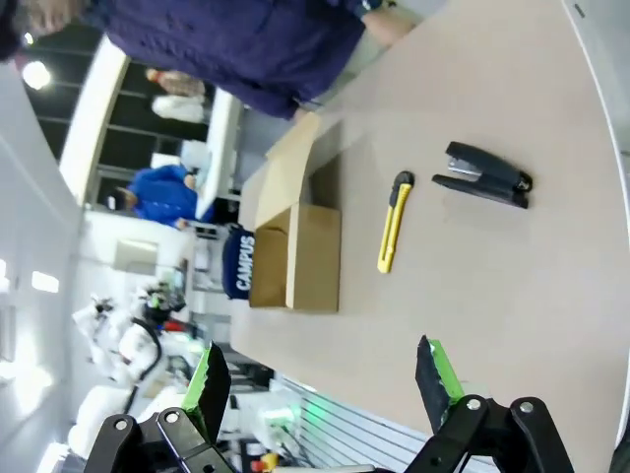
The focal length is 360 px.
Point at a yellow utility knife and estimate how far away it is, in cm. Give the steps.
Pixel: (404, 182)
Opposite edges: (380, 270), (406, 172)
Apparent size = √((406 - 380)² + (270 - 172)²) = 101 px
True size ≈ 14.4 cm
Distance = focal length × true size / apparent size = 360 × 14.4 / 101 = 51.3 cm
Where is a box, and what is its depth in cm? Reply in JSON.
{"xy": [296, 232], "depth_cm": 59.8}
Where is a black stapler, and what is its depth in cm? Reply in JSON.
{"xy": [502, 182], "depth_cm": 31.8}
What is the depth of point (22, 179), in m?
2.61
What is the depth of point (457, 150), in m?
0.38
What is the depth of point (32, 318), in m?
3.20
